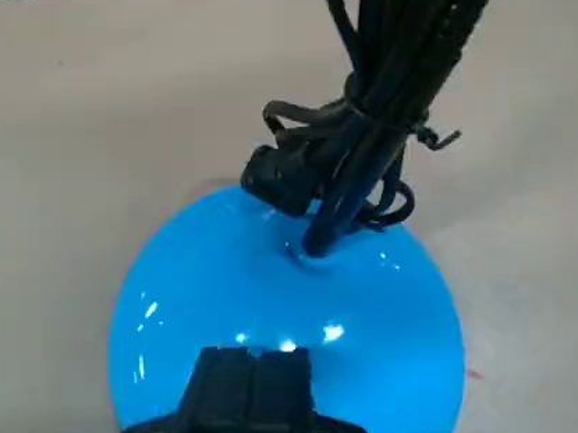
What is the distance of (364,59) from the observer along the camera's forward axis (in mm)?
118

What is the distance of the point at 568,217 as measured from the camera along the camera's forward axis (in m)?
0.263

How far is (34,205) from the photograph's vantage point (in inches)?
8.81

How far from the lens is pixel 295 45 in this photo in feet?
0.911

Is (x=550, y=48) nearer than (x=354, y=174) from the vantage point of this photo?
No

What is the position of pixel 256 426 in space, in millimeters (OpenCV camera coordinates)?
(-7, 43, 111)

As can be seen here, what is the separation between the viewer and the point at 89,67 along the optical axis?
253 millimetres

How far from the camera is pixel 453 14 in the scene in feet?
0.345

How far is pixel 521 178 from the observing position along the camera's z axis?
10.52 inches

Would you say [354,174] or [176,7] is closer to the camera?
[354,174]

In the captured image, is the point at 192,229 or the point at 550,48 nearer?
the point at 192,229

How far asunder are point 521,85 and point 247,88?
0.150m

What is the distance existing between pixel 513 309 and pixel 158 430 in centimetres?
18.3

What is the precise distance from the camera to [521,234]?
255 millimetres

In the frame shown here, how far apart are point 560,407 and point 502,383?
1.05 inches

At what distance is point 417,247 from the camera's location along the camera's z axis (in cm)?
23.2

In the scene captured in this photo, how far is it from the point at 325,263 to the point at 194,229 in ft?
0.180

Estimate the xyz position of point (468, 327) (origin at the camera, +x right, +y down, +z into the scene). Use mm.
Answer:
(78, 48, 233)

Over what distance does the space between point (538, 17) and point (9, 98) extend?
0.290m

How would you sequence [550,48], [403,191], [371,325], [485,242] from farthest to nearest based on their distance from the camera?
[550,48], [485,242], [371,325], [403,191]

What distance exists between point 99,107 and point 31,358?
0.113 metres

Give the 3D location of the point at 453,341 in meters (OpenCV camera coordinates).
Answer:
(0.067, 0.051, 0.218)

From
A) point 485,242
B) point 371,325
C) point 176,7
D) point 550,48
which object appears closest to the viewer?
point 371,325
